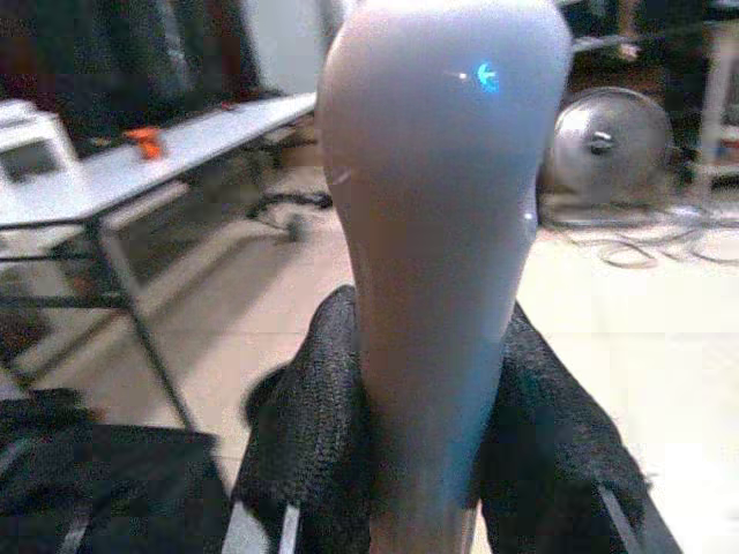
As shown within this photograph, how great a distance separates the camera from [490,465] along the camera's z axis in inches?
2.71

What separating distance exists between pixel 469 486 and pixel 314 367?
3.0 centimetres

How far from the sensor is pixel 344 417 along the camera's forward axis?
0.202ft

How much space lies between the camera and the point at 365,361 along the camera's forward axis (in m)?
0.065

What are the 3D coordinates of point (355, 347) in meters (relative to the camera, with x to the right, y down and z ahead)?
(-0.003, 0.010, 0.069)

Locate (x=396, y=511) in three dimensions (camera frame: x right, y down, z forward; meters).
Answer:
(0.004, 0.036, 0.072)

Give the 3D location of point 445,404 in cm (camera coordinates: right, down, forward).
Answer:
(0.9, 1.7, 6.2)

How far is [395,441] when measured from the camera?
67mm

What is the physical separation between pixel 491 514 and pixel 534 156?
0.176 ft

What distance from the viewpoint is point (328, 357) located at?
0.223 ft

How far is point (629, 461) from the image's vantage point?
6.0 cm

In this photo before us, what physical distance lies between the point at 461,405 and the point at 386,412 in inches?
0.41

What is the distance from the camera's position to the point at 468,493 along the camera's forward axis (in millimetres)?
72

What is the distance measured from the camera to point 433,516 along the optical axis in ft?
0.236

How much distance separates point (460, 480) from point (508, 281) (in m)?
0.031

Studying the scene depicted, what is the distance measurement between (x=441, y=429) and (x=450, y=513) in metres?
0.018

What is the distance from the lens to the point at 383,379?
0.207ft
